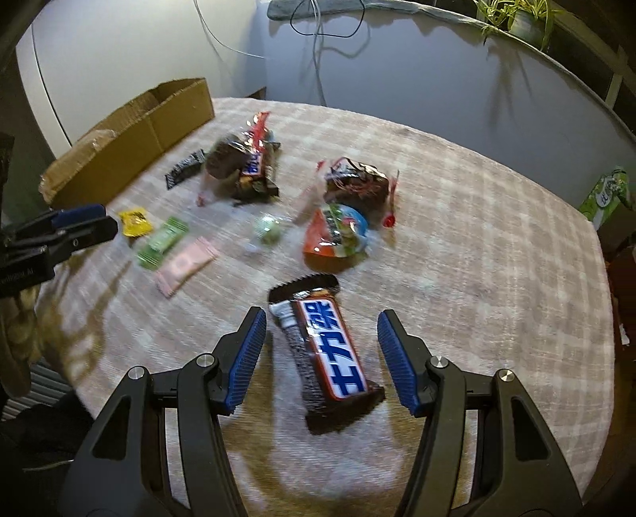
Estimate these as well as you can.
Tell me the distance from the viewpoint to the chocolate bar seen at (324, 350). Answer in centimeters. Format: JSON
=> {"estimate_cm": 10.5}
What's the depth to the spot at (430, 390), in centimeters? Format: JSON
=> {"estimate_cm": 6.2}
Now find how far the chocolate bar seen at (324, 350) is from the spot at (430, 390). Answer in centimeters. Format: JSON
=> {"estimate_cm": 5.3}
Estimate, in the real 3D scene, the distance from the spot at (485, 261) to the spot at (391, 245). Answer in centimeters. Format: JSON
=> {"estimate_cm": 7.7}
If you stretched a string from the spot at (148, 74) straight to the spot at (317, 303), how long would it be, in centimeters? Format: JSON
=> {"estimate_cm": 57.8}
Compared with the spot at (317, 303), is the spot at (148, 74) farther from the camera? Format: JSON
=> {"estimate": true}
please estimate depth for the spot at (391, 245)
Answer in centimeters. Format: JSON
=> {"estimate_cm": 16.4}
